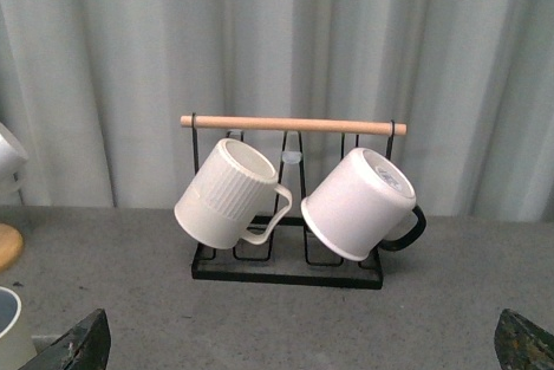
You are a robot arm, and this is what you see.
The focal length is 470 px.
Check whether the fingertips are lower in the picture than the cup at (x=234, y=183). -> Yes.
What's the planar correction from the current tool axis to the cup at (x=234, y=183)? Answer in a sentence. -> The in-plane displacement from the gripper axis to the cup at (x=234, y=183) amounts to 1.2 inches to the left and 5.7 inches down.
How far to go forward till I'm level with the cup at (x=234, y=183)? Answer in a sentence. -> Along the gripper's pointing direction, the cup at (x=234, y=183) lies ahead of the fingertips by 14.3 inches.
